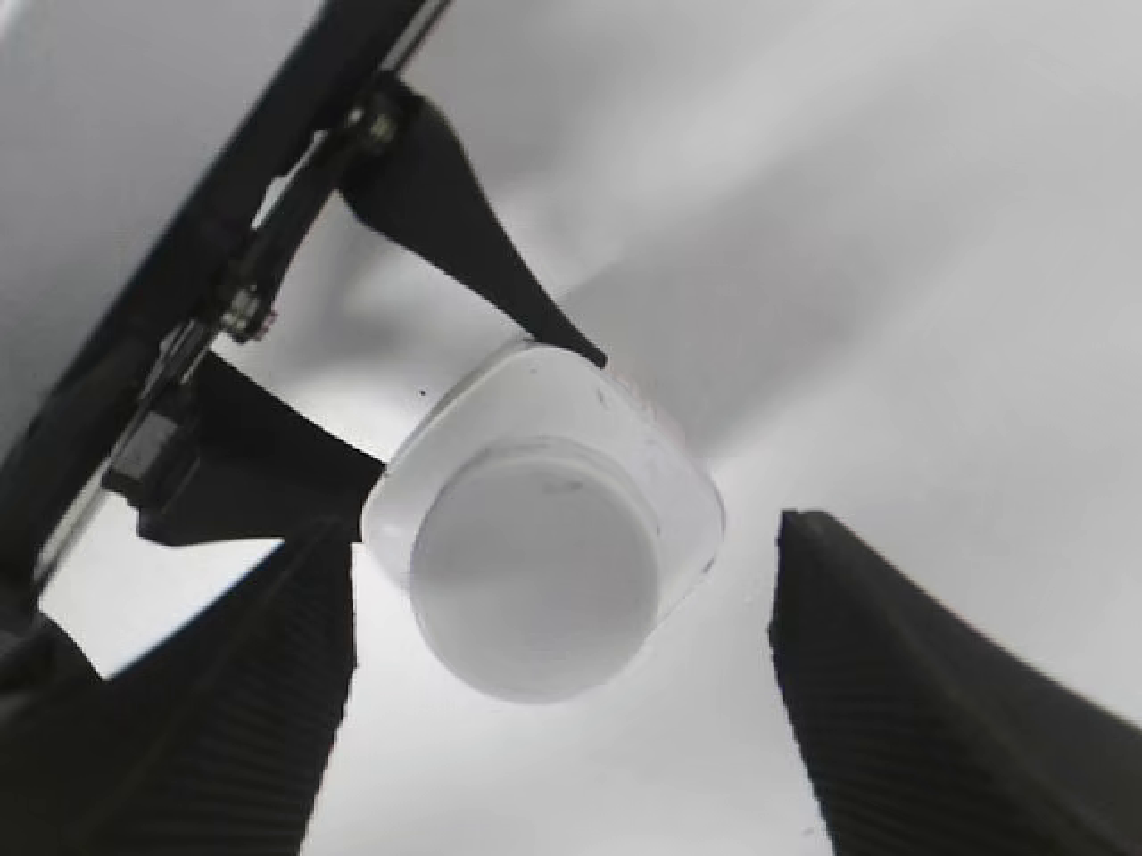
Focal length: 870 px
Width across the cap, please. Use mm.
about 38mm
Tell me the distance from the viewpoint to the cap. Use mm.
about 136mm
